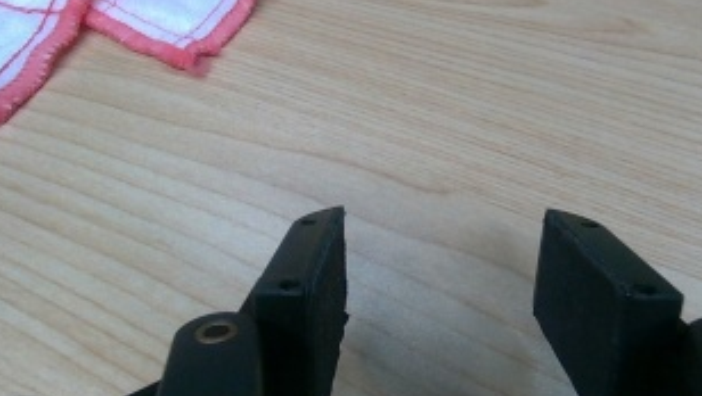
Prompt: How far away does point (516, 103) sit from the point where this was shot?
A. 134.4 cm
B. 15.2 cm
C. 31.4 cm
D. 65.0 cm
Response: B.

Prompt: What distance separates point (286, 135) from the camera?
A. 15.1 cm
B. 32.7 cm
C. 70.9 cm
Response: A.

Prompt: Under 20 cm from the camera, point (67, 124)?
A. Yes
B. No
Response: A.

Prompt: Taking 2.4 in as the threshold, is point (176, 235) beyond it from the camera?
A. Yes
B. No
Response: A.

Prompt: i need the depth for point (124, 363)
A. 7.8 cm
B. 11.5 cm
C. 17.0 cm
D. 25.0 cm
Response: B.

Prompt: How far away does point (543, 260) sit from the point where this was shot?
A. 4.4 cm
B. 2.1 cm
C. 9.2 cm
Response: C.

